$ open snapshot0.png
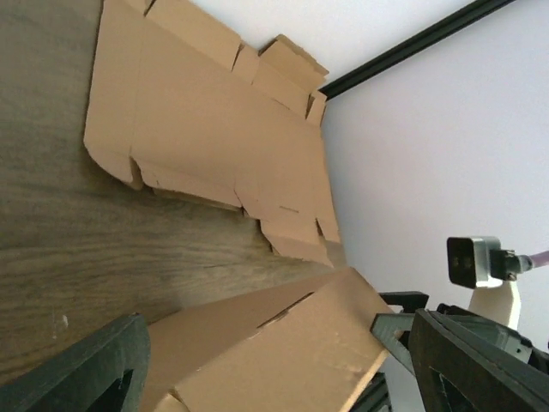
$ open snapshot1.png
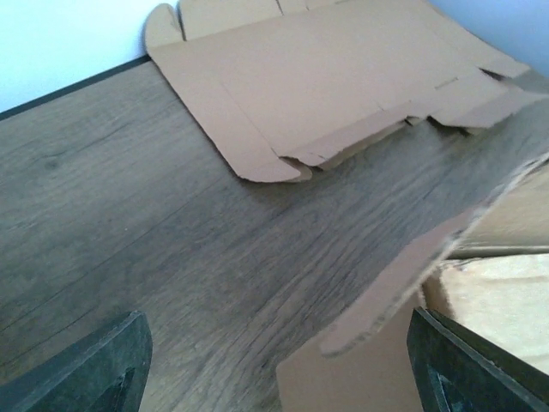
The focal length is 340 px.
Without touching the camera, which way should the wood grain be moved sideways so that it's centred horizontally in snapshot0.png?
right

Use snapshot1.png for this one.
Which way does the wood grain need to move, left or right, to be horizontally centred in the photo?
right

